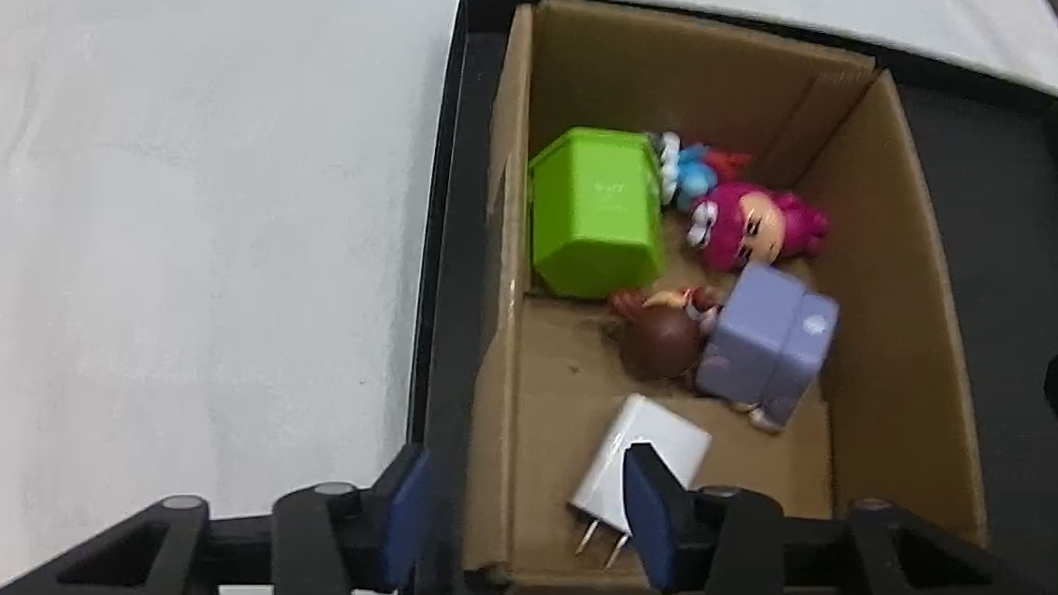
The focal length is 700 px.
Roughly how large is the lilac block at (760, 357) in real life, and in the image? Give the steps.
Physical span ≈ 5.6 cm
Edges: (736, 405), (801, 281)
Span in the image = √((801 - 736)² + (405 - 281)²) = 140 px
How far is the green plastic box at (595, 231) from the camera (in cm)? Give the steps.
Physical span ≈ 6.8 cm
Edges: (595, 129), (595, 300)
Span in the image = 300 - 129 = 171 px
Depth = focal length · physical span / span in the image = 700 · 6.8 / 171 = 27.8 cm
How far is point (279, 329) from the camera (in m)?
0.30
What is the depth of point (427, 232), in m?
0.31
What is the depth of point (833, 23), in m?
0.42
